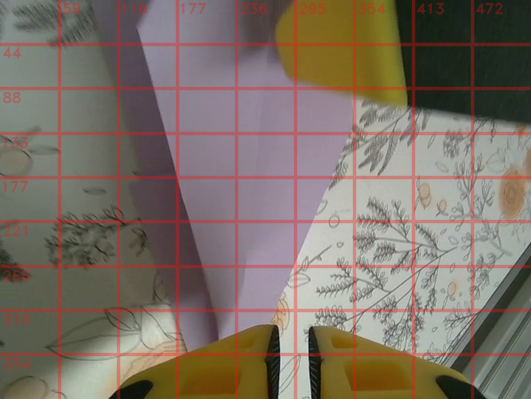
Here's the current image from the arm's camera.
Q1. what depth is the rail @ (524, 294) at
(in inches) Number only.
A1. 11.1

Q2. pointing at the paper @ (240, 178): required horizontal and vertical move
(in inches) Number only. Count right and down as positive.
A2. -0.8, -1.0

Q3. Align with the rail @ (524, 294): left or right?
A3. right

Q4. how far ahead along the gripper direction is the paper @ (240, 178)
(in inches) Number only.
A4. 2.2

